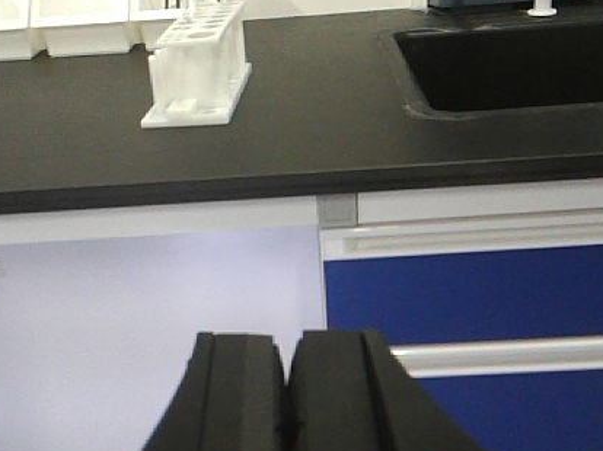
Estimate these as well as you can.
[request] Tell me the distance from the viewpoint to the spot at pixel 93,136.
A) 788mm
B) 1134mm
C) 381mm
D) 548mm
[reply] A)
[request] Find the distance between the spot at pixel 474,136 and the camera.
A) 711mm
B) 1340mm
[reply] A)
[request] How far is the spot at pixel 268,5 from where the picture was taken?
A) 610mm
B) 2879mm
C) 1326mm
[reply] C)
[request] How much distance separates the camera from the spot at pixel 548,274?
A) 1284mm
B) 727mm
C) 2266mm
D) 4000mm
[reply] B)
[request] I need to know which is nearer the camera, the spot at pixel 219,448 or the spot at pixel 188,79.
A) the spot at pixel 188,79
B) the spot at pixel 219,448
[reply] B)
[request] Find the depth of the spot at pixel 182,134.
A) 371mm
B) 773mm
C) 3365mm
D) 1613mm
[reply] B)
